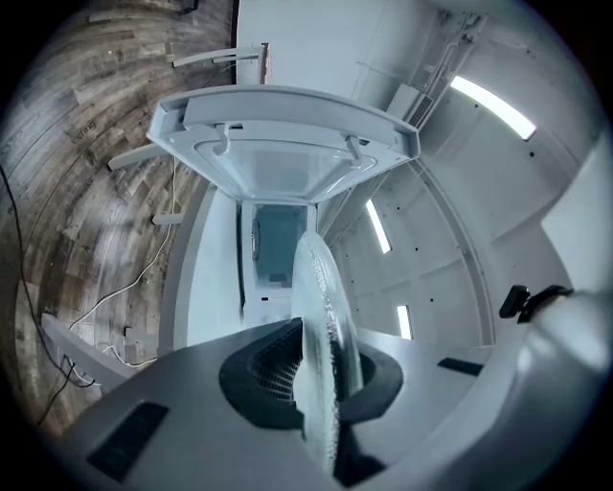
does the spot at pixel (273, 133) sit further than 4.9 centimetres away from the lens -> Yes
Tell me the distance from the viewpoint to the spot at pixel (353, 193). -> Approx. 371.6 centimetres
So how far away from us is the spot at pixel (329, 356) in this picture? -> Approx. 6.9 centimetres
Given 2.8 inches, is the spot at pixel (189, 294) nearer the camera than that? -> No
